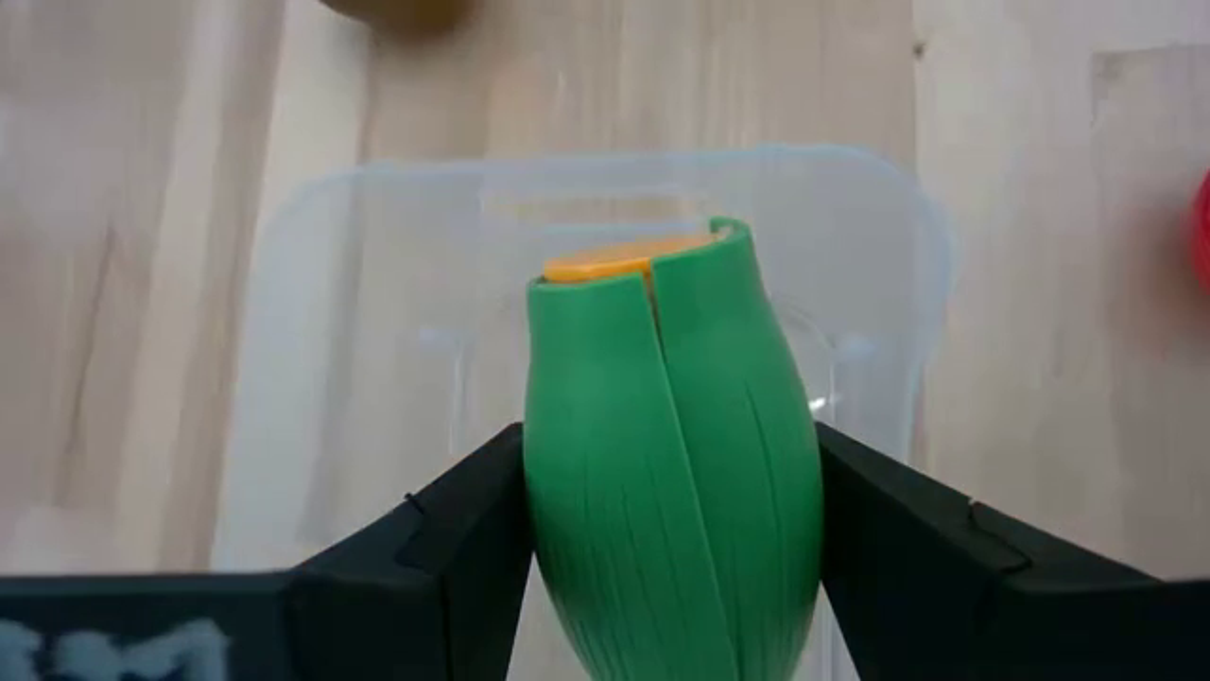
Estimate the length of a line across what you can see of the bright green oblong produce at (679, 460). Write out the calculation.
Physical span ≈ 3.8 cm
Opposite edges: (529, 483), (813, 440)
Apparent span = √((813 − 529)² + (483 − 440)²) = 287 px
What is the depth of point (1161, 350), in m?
0.16
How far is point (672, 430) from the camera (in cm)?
7.3
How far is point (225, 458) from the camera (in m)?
0.22
